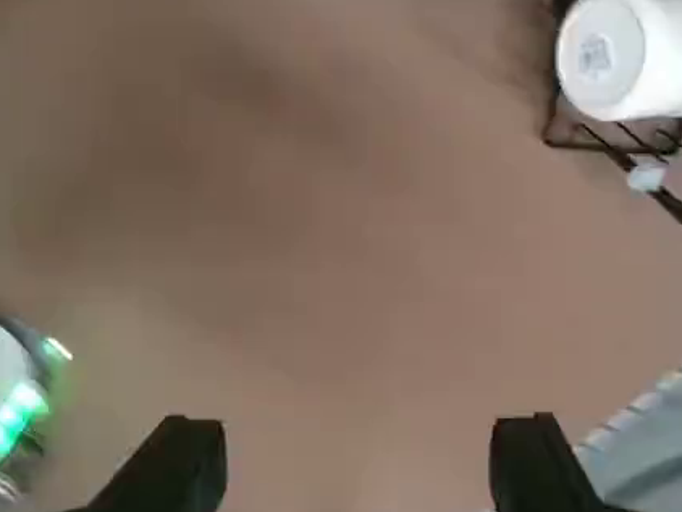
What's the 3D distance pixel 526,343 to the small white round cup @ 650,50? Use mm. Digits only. 404
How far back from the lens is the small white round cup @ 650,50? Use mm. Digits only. 353
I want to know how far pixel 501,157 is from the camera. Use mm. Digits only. 570
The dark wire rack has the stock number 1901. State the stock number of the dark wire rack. 1901
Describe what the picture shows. Two dark gripper fingers reach over a blurry brown surface, with a white cup-like object on a dark wire rack at the top right, a glowing green light at the left and a pale grey object with a ridged edge at the bottom right.
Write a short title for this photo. Gripper above a brown surface
